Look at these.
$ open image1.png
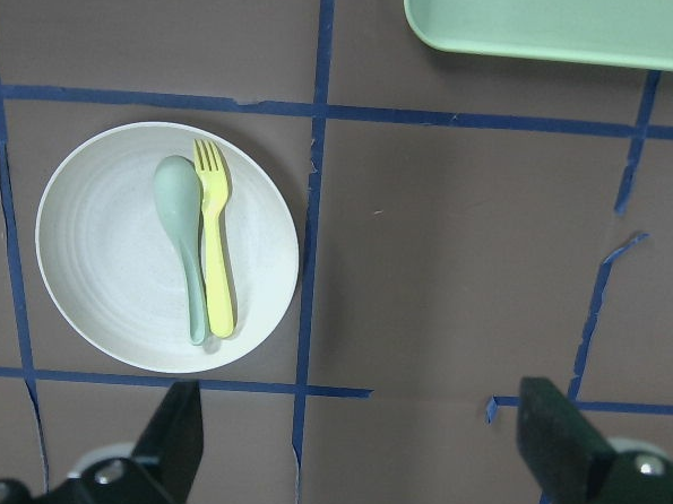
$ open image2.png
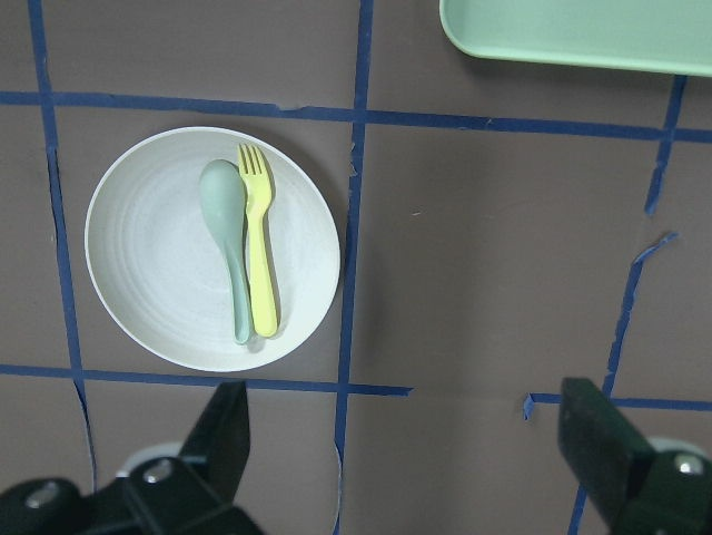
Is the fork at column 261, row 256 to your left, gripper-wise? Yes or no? yes
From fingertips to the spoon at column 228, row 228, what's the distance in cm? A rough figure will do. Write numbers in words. twenty-nine centimetres
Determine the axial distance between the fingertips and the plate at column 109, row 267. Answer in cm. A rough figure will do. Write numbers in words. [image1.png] twenty-seven centimetres
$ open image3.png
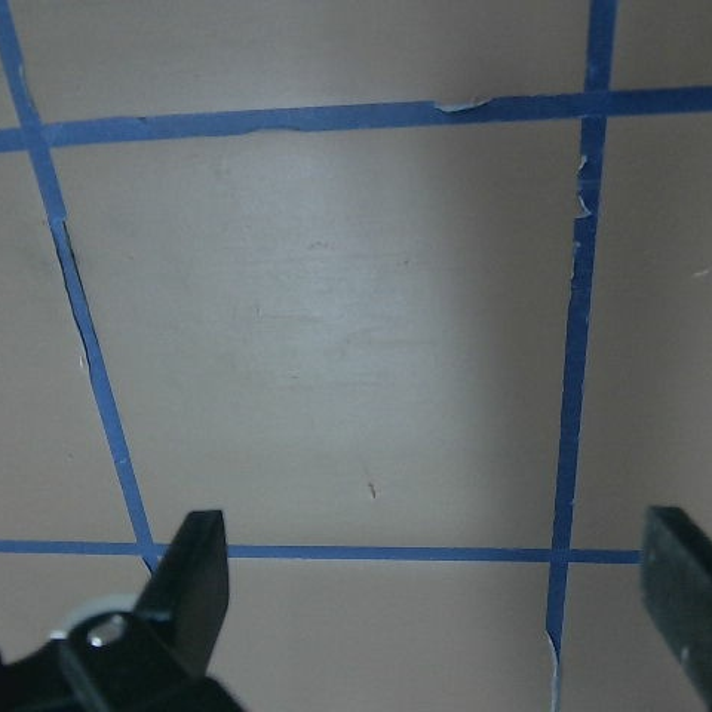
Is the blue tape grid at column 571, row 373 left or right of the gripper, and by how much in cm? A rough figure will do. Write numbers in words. seven centimetres right
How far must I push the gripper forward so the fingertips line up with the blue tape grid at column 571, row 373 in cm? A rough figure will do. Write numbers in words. eighteen centimetres
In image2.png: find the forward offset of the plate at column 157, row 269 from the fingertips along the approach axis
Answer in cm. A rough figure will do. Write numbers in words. twenty-seven centimetres
